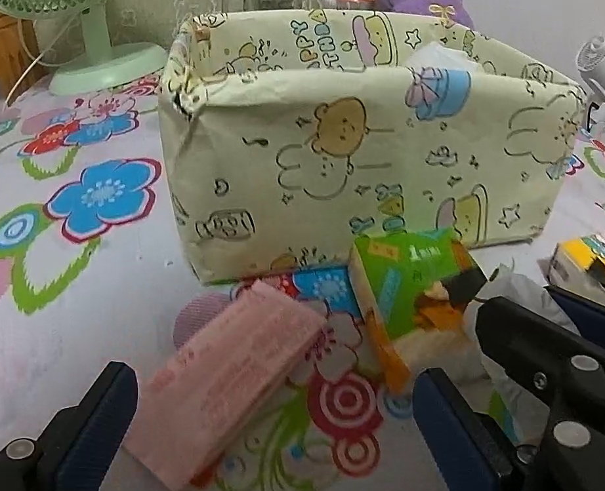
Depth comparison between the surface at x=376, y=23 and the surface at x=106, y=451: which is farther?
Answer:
surface at x=376, y=23
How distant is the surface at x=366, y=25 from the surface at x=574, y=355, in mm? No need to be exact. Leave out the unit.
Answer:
251
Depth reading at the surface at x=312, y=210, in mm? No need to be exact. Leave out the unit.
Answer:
163
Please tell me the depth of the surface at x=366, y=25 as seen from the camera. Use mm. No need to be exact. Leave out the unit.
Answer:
253
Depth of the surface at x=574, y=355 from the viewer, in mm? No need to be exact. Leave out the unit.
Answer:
78
